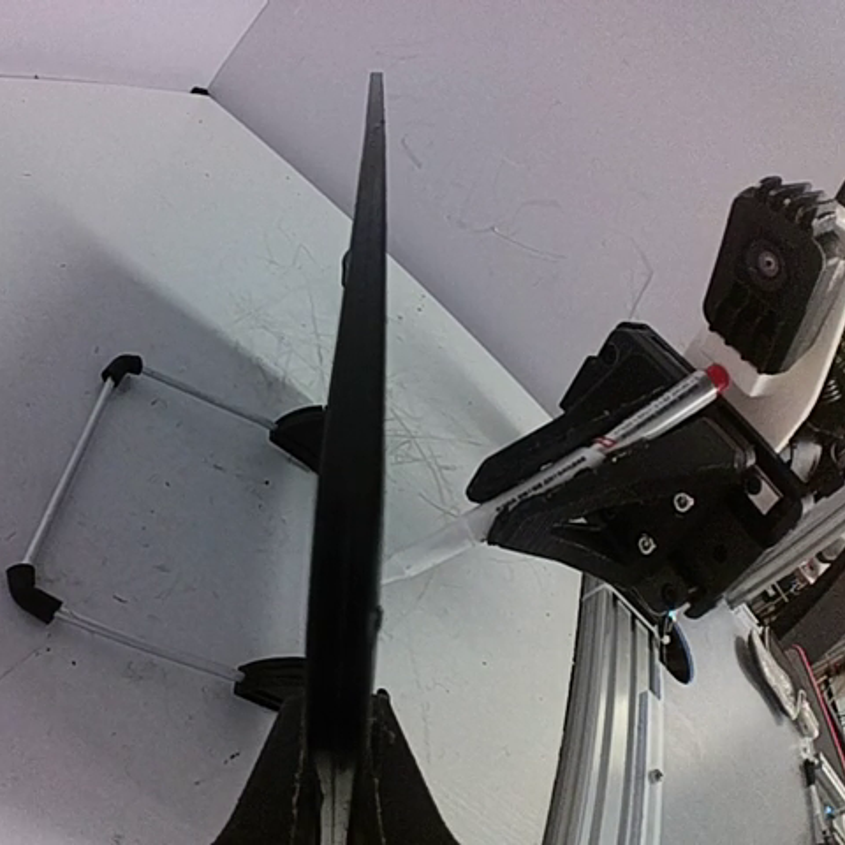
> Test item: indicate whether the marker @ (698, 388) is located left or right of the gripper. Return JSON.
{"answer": "right"}
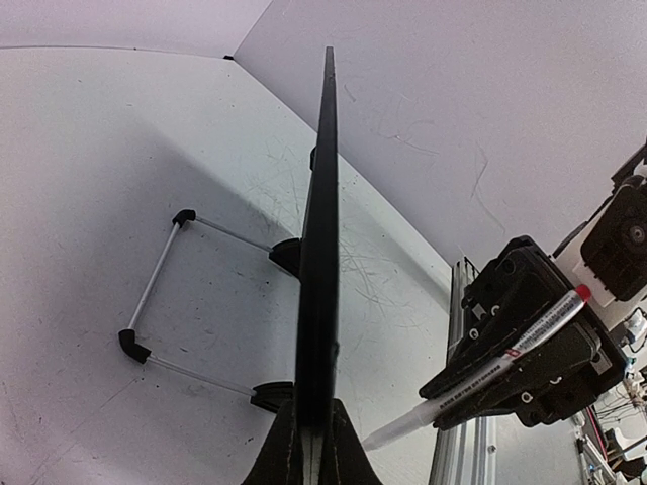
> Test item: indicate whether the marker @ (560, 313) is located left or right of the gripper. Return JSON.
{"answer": "right"}
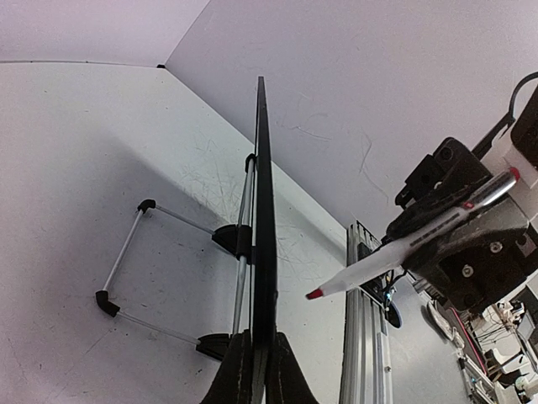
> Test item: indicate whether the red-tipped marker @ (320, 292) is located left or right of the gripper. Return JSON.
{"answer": "right"}
